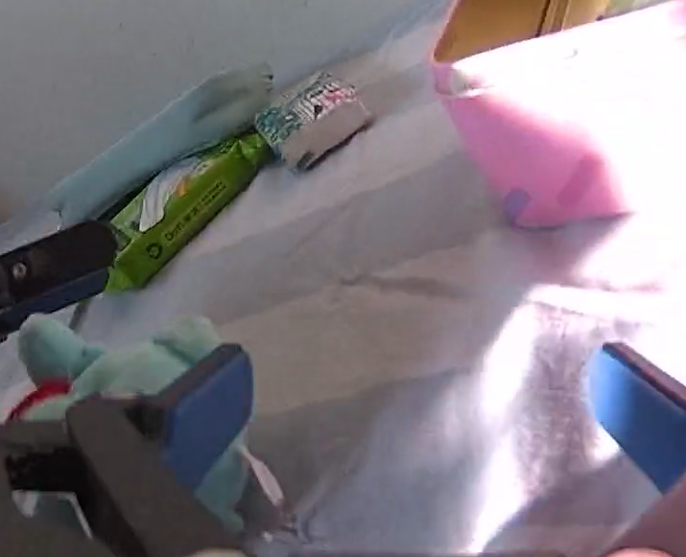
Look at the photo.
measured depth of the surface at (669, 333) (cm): 19
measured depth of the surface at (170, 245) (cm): 41
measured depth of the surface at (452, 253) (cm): 28
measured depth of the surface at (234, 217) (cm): 41
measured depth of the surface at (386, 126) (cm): 38
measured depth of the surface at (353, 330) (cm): 28
